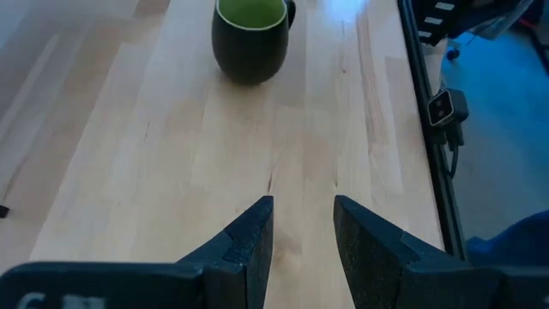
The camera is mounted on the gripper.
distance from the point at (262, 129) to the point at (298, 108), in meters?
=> That's roughly 0.065 m.
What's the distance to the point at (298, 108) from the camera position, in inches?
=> About 16.2 in.
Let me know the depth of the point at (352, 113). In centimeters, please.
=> Estimated at 42.4 cm.
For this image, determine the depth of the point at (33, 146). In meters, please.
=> The camera is 0.326 m from the point at (33, 146).
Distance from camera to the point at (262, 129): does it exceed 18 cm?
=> yes
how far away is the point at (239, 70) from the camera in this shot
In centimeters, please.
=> It's roughly 36.6 cm from the lens.
